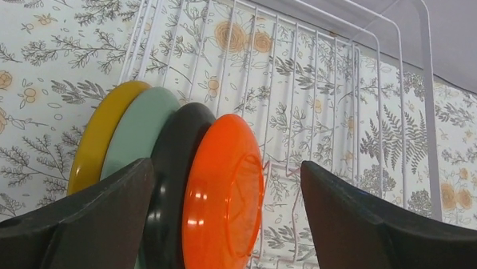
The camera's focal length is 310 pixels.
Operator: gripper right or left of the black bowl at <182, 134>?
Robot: Right
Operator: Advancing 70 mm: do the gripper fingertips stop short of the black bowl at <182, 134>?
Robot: No
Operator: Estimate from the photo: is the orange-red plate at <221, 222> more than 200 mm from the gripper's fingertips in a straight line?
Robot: No
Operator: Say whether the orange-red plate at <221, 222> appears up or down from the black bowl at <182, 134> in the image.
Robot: Down
